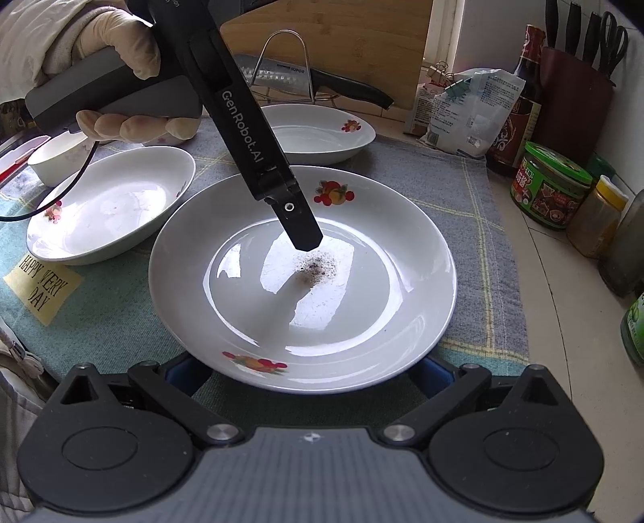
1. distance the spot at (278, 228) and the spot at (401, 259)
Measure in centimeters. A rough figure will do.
8
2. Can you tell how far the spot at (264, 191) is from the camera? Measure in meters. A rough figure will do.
0.13
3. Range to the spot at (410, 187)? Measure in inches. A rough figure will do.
12
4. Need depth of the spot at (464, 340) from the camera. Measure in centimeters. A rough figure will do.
17
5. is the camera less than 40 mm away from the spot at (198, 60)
no
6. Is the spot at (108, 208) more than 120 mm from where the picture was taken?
yes
